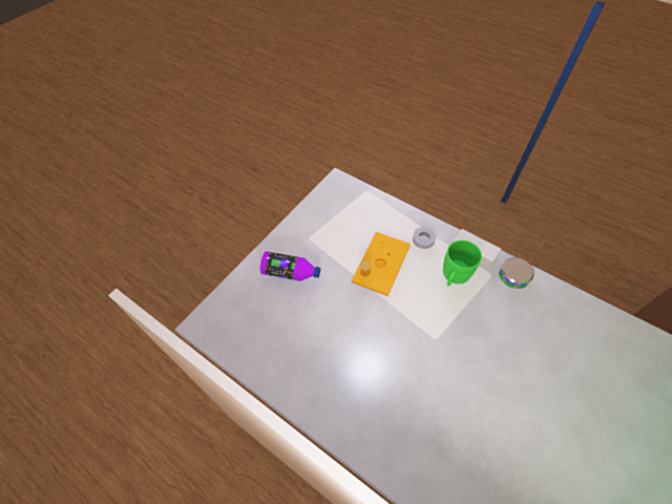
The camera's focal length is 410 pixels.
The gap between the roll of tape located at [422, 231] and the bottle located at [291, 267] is 0.29m.
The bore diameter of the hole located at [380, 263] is 0.03m.
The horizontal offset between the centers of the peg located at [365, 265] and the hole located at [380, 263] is 0.05m.
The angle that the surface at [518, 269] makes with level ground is 0°.
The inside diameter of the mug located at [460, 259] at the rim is 0.08m.
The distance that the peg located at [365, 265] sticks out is 0.03m.
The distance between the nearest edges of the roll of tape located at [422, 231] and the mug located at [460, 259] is 0.06m.
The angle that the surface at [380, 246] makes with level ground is 0°.
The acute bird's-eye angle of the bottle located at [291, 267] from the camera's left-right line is 12°.
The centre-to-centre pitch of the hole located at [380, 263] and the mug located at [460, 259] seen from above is 0.21m.
